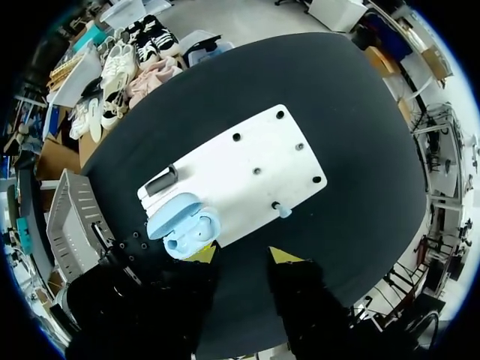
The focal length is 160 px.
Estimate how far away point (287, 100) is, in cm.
24.2
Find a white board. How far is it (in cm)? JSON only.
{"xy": [217, 172], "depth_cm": 24.0}
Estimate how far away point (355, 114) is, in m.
0.244
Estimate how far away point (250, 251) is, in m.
0.256
